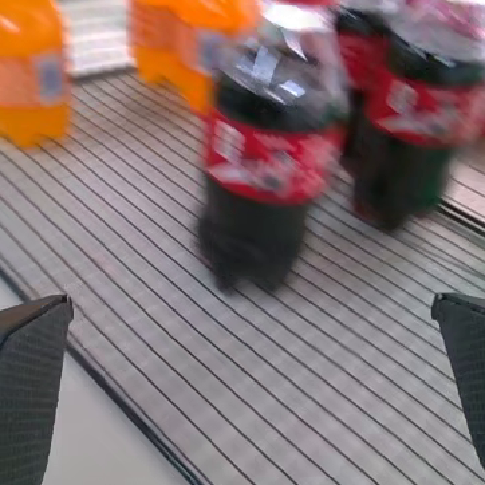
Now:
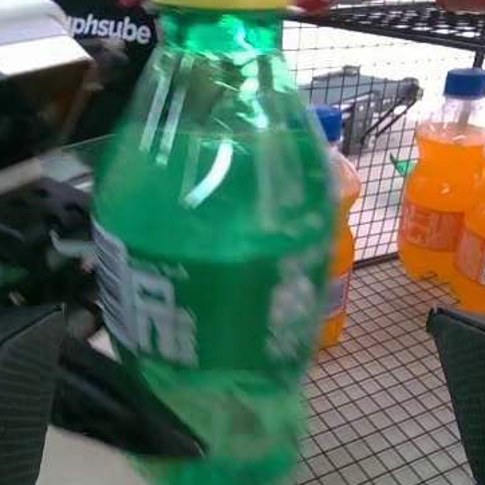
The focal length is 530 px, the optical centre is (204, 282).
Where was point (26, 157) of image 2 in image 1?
out of view
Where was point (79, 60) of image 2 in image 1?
out of view
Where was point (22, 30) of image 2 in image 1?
out of view
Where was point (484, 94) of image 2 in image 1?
out of view
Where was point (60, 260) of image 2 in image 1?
out of view
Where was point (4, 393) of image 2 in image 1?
on the gripper
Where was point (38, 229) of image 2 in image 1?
out of view
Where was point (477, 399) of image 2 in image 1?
on the gripper
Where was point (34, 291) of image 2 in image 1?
out of view
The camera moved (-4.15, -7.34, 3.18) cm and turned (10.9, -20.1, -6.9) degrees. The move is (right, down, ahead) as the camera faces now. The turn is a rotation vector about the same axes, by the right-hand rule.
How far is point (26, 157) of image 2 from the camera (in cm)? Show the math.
Same point in image 1: out of view, so can't triangulate
Depth by eye ≈ 16.5 cm
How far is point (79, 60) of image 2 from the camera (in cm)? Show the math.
Same point in image 1: out of view, so can't triangulate
Depth by eye ≈ 15.1 cm
